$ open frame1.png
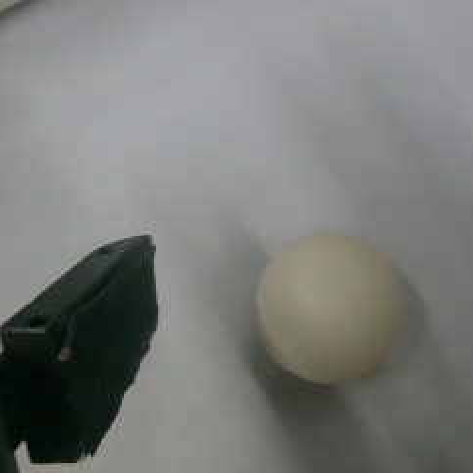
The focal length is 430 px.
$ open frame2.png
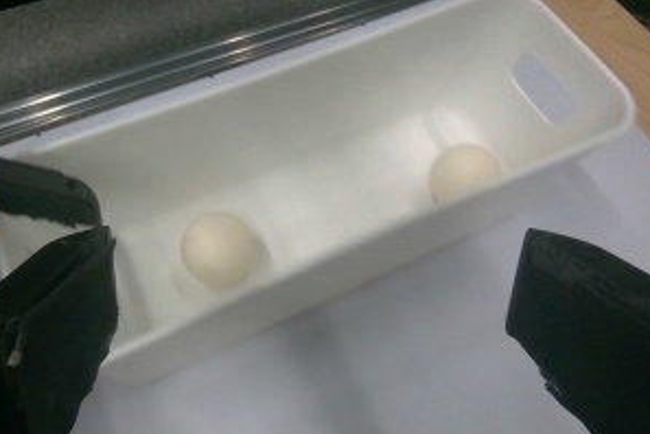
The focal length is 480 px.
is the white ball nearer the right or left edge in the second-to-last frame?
right
